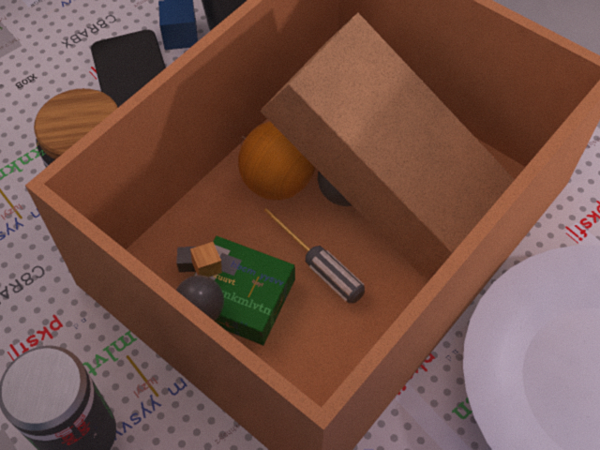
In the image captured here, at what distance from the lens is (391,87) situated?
0.72 metres

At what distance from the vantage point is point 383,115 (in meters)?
0.71

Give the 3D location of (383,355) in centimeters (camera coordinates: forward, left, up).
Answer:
(54.5, -5.7, -8.9)

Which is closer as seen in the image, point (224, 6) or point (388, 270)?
point (388, 270)

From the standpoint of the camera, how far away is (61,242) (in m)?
0.67

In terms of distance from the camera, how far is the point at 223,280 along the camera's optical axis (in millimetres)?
727

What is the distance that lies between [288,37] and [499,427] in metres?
0.42

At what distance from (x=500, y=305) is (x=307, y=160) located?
0.22m

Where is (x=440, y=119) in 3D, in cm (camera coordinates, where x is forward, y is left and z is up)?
(73.4, -12.7, 9.6)

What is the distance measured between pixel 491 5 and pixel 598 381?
13.53 inches

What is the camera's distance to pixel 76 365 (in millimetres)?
591

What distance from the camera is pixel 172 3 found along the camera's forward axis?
0.91 m

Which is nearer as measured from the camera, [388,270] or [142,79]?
[388,270]

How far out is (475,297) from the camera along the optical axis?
75.7 centimetres

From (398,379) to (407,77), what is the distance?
0.883 ft

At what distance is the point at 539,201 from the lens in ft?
2.38
